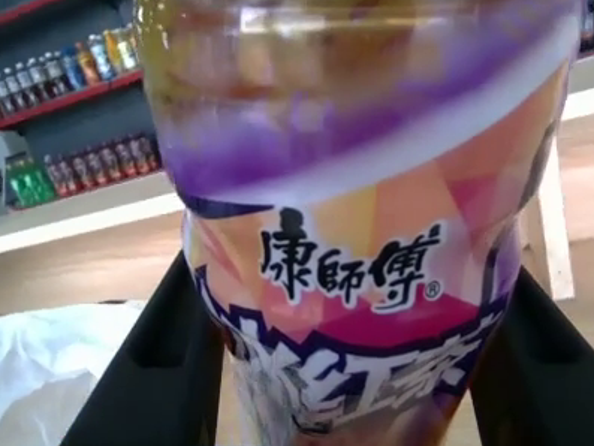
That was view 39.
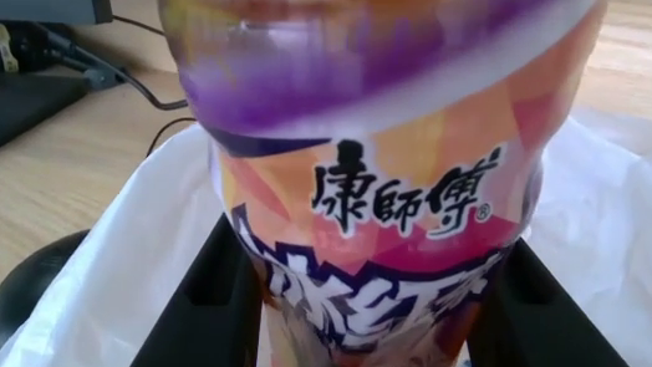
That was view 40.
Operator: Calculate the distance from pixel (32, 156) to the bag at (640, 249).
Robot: about 417 mm
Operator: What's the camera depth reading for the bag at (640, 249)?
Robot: about 174 mm
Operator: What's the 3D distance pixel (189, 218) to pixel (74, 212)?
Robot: about 187 mm
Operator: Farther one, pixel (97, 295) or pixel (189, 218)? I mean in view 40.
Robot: pixel (189, 218)
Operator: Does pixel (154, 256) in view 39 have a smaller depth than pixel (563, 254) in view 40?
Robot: nope
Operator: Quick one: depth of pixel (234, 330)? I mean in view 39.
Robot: about 81 mm
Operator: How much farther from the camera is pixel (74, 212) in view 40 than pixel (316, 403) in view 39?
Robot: 198 mm
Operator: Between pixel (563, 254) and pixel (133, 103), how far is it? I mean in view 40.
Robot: about 395 mm
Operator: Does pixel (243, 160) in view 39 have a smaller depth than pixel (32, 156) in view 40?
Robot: yep
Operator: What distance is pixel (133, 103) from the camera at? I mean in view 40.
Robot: about 416 mm
